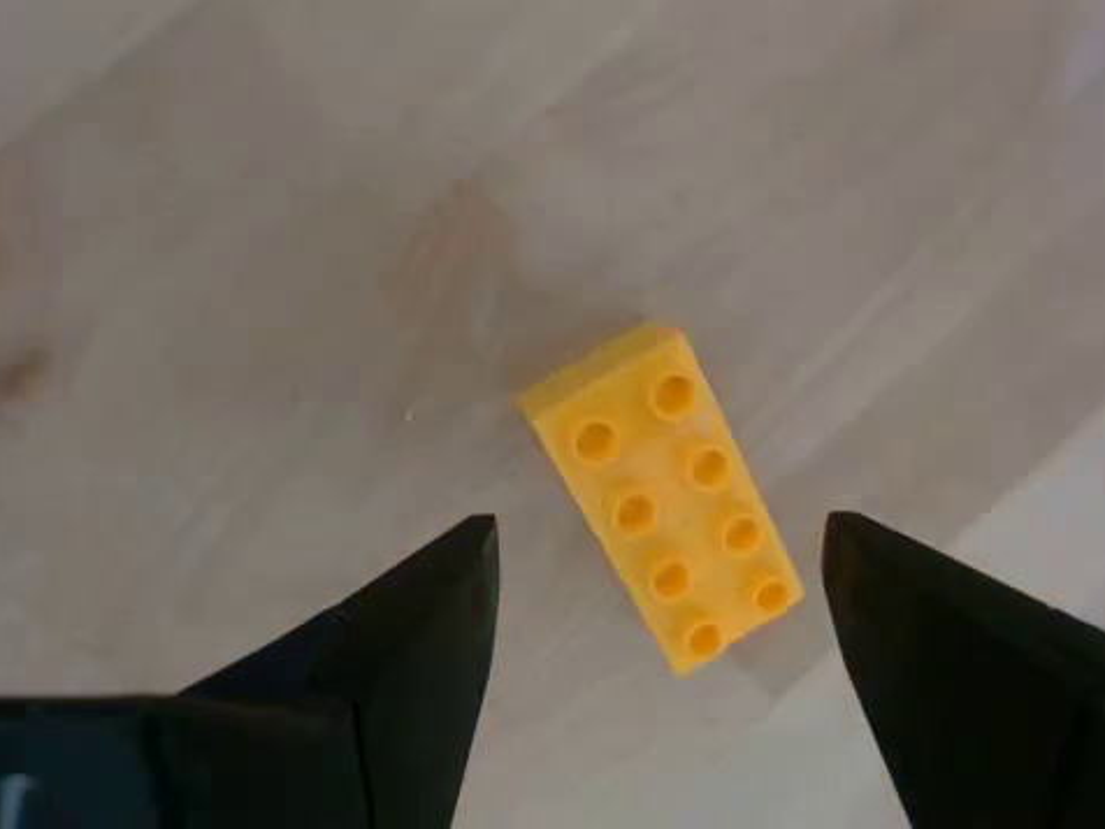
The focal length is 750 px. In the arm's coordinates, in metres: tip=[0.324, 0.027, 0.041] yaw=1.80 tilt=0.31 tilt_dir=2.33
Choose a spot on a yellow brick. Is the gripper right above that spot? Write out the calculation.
Yellow brick: pixel (667, 495)
Where the gripper would land: (603, 493)
Error right in the picture ≈ 0.012 m
Error up in the picture ≈ -0.001 m
Picture right, in the arm's axes = (cos(yaw), sin(yaw)) = (cos(1.80), sin(1.80)) = (-0.227, 0.974)
Picture up, in the arm's axes = (-sin(yaw), cos(yaw)) = (-0.974, -0.227)
Move = error right × picture right + error up × picture up = 0.012 × (-0.227, 0.974) + (-0.001) × (-0.974, -0.227) = (-0.002, 0.012) m
Target = tip + move = (0.324, 0.027) + (-0.002, 0.012) = (0.322, 0.039) m
Length of the move = √((-0.002)² + 0.012²) = 0.012 m
Lined up (within 0.02 m)? 0.012 < 0.02, so yes
